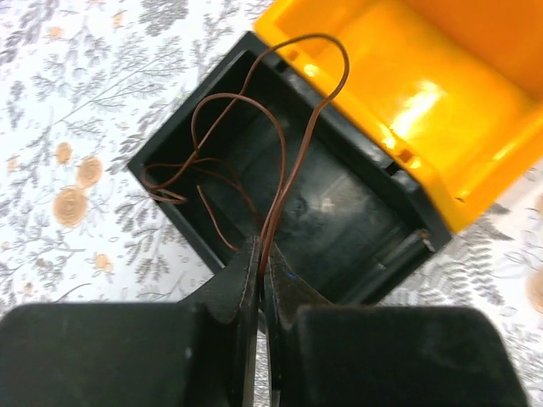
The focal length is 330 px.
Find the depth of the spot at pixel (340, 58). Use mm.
264 millimetres.
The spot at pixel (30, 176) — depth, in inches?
13.5 inches.
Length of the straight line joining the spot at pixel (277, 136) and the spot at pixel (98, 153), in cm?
17.9 centimetres.
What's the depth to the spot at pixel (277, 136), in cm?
27.3 centimetres.
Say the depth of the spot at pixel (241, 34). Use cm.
29.3 centimetres.
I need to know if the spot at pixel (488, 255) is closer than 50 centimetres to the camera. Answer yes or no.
Yes.
